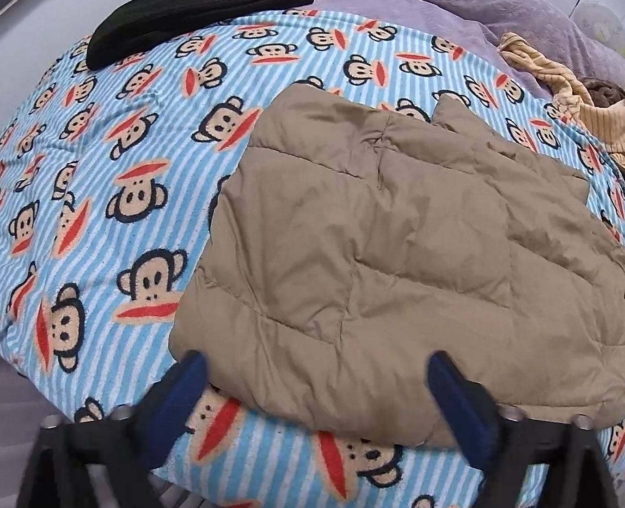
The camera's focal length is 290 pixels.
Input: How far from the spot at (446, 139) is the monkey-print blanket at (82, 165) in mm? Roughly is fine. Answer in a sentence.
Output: A string stretched from the monkey-print blanket at (82, 165) to the spot at (446, 139) would measure 419 mm.
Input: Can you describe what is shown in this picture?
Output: A tan quilted item, which looks like a puffer garment, lies spread out on a blue and white striped fabric covered in cartoon monkey faces. Two dark gripper fingers reach in from the bottom, and other fabrics in black, purple and cream lie along the top.
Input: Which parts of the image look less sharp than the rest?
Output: The gripper fingers at the bottom look blurred compared with the fabrics.
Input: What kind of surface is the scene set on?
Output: A soft, fabric-covered surface, like a bed
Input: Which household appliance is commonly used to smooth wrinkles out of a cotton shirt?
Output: A clothes iron
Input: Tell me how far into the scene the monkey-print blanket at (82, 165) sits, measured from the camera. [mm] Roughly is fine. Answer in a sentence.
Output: The camera is separated from the monkey-print blanket at (82, 165) by 265 mm.
